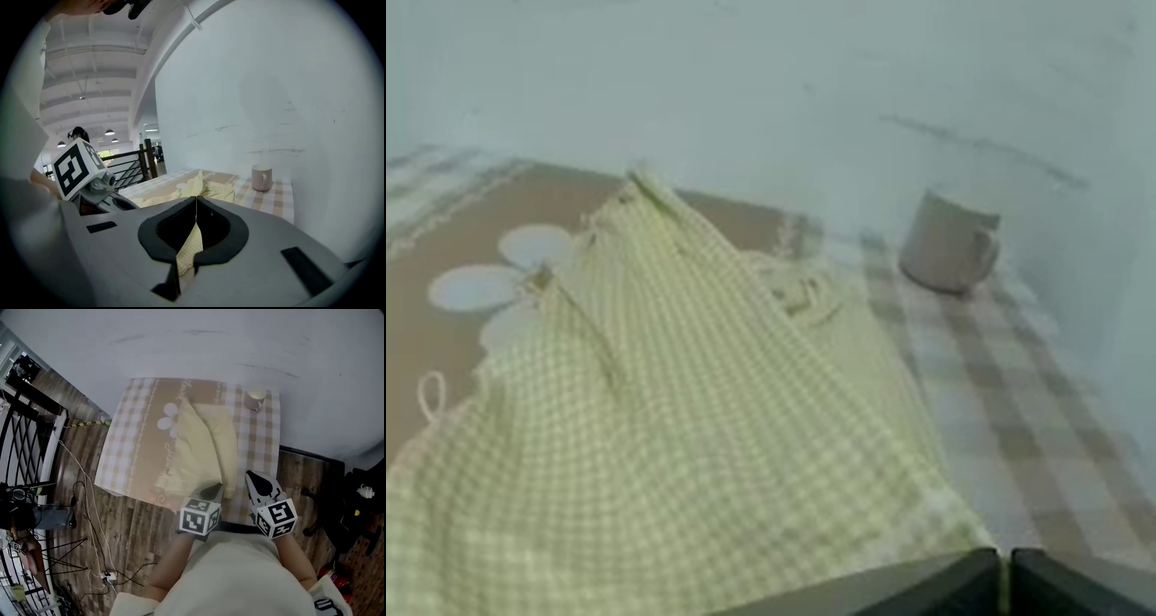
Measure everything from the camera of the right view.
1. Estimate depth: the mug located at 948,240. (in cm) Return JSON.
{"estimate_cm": 39.2}
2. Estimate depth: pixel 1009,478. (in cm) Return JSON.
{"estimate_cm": 21.9}
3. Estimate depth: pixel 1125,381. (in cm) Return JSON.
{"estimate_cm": 58.1}
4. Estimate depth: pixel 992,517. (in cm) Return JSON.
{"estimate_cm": 19.8}
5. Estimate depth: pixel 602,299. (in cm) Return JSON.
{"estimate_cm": 30.5}
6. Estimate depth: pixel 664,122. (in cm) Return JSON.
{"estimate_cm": 50.8}
